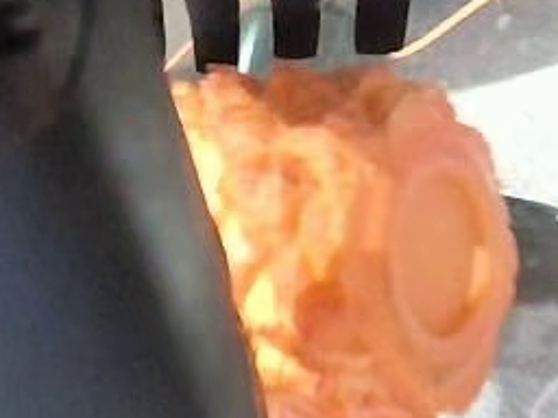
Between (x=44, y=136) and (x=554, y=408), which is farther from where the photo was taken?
(x=554, y=408)

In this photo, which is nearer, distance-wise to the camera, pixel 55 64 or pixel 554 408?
pixel 55 64

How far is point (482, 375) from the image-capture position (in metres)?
0.135

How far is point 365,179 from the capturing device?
12.0 centimetres

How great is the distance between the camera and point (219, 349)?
0.269 feet

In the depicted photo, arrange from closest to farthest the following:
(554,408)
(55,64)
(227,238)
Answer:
1. (55,64)
2. (227,238)
3. (554,408)

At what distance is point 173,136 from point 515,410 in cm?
15.7

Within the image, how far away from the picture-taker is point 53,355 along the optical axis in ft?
0.226

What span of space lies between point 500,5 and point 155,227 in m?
0.219

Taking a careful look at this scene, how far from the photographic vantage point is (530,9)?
0.777 feet

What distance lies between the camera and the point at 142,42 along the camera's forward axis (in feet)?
0.203

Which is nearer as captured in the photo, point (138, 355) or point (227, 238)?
point (138, 355)

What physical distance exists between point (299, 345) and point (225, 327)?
37 mm

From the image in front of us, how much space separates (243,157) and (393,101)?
32 millimetres

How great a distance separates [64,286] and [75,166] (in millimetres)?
13

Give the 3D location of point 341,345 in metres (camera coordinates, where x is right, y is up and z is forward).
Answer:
(0.010, -0.023, 0.118)

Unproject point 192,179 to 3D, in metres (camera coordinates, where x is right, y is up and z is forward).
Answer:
(-0.010, 0.003, 0.073)

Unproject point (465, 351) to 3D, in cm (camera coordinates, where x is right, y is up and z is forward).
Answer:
(3.4, -2.6, 13.1)

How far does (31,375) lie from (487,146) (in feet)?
0.338

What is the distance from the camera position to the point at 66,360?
70 millimetres

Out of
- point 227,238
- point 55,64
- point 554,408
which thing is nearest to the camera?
point 55,64

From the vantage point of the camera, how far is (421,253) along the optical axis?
0.406 ft

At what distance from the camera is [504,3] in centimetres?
24.6
